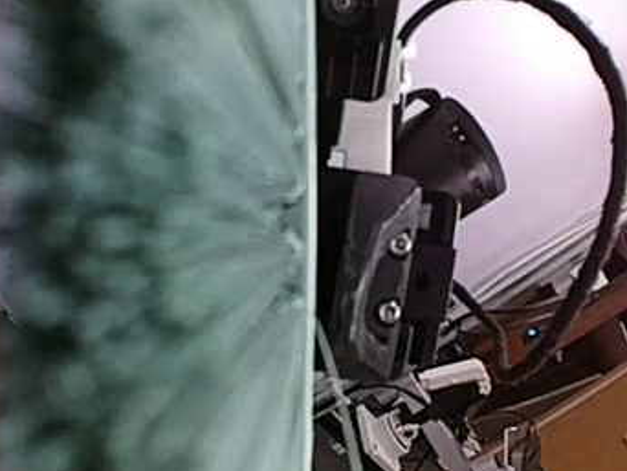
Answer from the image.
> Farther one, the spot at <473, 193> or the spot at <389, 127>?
the spot at <473, 193>
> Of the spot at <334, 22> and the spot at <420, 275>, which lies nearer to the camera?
the spot at <334, 22>
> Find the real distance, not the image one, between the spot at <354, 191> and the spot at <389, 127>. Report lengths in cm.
3.8 cm
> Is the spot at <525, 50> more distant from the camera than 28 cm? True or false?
true
